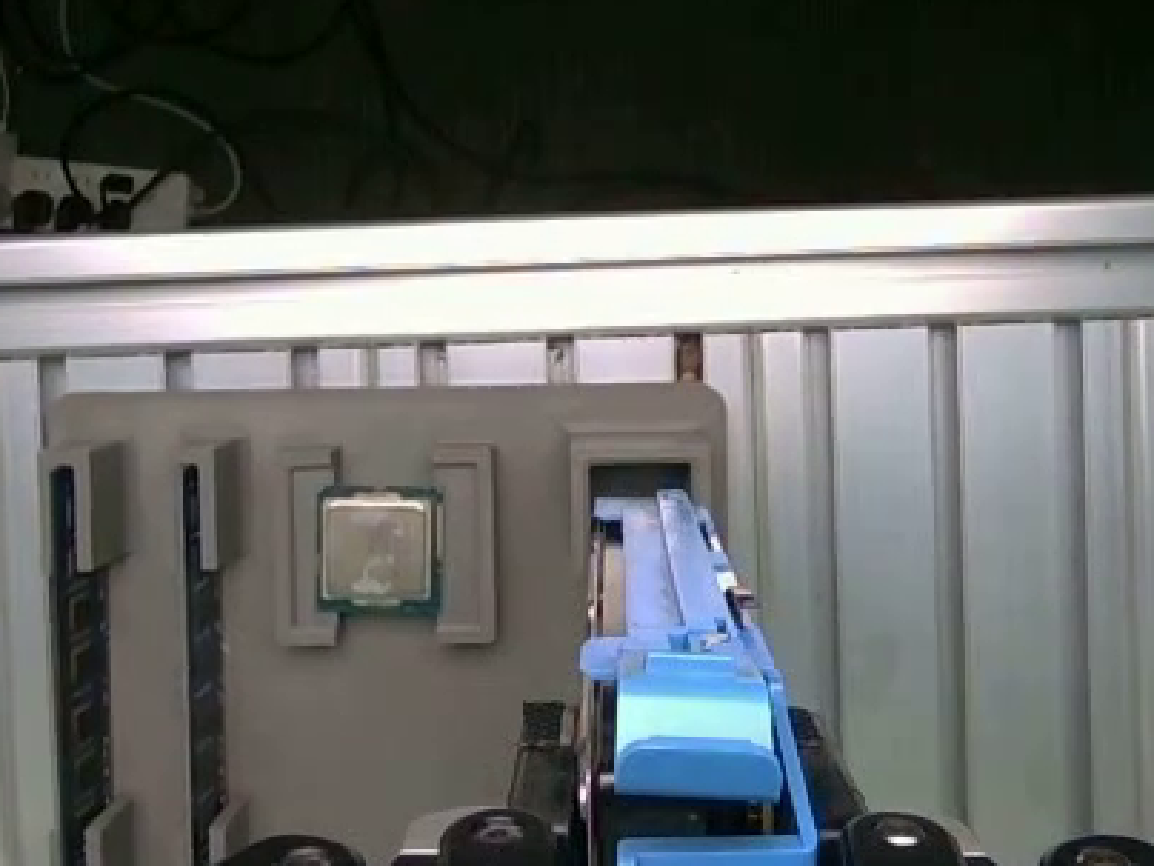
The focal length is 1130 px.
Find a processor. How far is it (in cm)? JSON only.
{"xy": [381, 550], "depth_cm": 33.3}
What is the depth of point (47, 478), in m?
0.319
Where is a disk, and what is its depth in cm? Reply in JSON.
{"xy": [666, 590], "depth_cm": 17.6}
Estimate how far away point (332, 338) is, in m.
0.353
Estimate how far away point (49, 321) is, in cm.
35.2
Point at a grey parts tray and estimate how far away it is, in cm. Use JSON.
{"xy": [244, 424], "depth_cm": 34.2}
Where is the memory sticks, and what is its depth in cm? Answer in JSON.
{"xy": [81, 675], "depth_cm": 33.1}
